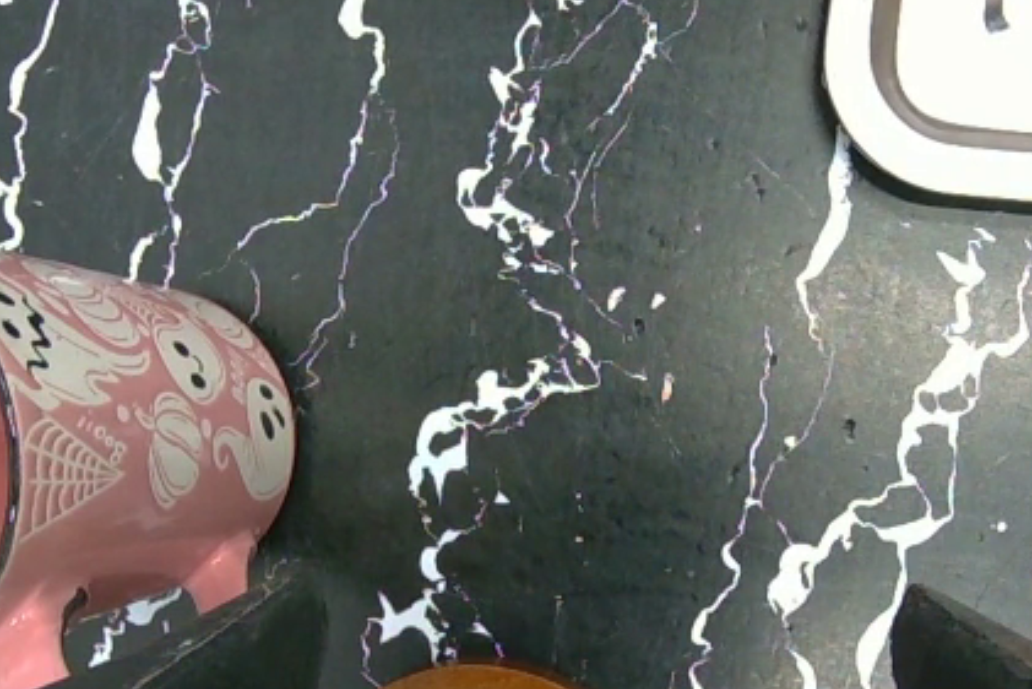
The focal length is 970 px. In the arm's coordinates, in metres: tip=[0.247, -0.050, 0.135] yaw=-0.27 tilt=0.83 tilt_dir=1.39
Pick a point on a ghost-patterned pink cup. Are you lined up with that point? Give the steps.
Ghost-patterned pink cup: pixel (74, 437)
Spot straight below the gripper: (652, 529)
Error right in the picture ≈ -0.100 m
Error up in the picture ≈ 0.025 m
Picture right, in the arm's axes = (cos(yaw), sin(yaw)) = (cos(-0.27), sin(-0.27)) = (0.964, -0.267)
Picture up, in the arm's axes = (-sin(yaw), cos(yaw)) = (0.267, 0.964)
Move = error right · picture right + error up · picture up = -0.100 · (0.964, -0.267) + 0.025 · (0.267, 0.964) = (-0.090, 0.051) m
Target = tip + move = (0.247, -0.050) + (-0.090, 0.051) = (0.157, 0.001) m
Distance to move = √((-0.090)² + 0.051²) = 0.103 m
Lined up (within 0.02 m)? 0.103 ≥ 0.02, so no
